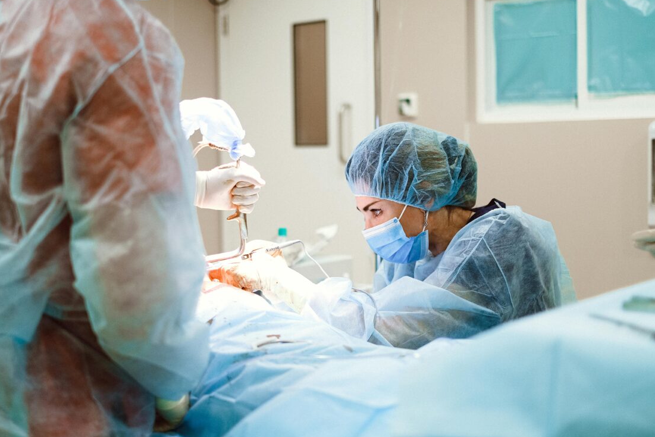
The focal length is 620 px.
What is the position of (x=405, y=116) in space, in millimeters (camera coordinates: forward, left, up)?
(3358, -420, 547)

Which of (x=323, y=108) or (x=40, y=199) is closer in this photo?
(x=40, y=199)

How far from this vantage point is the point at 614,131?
2.91m

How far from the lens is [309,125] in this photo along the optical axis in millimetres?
3690

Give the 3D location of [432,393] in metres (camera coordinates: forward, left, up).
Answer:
(0.71, -0.12, -0.20)

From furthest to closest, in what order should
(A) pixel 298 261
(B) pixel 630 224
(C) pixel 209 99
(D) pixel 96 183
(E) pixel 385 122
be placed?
(E) pixel 385 122 → (B) pixel 630 224 → (A) pixel 298 261 → (C) pixel 209 99 → (D) pixel 96 183

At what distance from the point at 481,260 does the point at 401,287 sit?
0.71 feet

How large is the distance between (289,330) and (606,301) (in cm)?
61

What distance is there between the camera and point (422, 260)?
1889 millimetres

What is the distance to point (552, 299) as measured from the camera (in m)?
1.68

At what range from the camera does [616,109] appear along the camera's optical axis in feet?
9.81

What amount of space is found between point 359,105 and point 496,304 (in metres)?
2.13

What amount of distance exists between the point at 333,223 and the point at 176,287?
2820 millimetres

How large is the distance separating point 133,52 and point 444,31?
2.65 m

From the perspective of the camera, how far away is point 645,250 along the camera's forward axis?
4.86 feet

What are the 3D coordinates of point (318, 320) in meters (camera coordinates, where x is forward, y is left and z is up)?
(1.38, 0.02, -0.23)

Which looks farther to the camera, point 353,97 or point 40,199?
point 353,97

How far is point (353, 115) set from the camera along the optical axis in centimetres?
353

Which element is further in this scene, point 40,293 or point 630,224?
point 630,224

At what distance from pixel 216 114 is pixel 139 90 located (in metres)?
0.78

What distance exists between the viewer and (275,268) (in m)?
1.71

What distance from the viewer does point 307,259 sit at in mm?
2520

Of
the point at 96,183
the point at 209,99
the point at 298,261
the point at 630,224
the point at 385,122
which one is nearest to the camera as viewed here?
the point at 96,183
